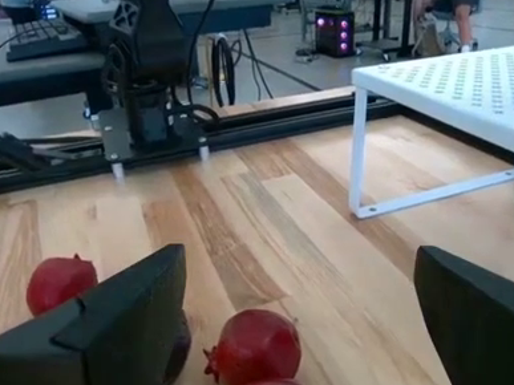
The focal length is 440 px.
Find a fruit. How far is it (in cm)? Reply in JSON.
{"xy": [64, 278], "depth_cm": 29.0}
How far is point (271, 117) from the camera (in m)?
0.629
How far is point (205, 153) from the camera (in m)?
0.535
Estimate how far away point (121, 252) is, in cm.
37.2
